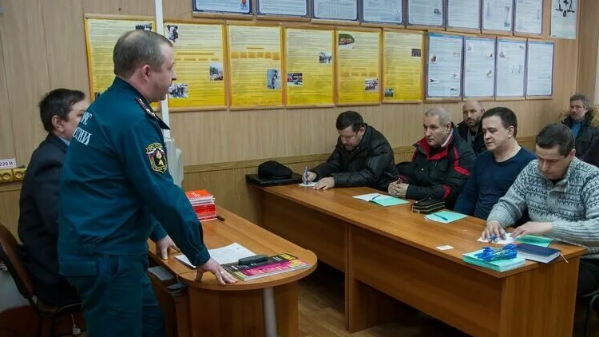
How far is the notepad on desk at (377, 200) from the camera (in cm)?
370.9
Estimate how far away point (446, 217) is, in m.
3.242
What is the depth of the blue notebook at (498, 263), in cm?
242.0
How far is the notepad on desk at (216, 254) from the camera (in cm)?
252.1
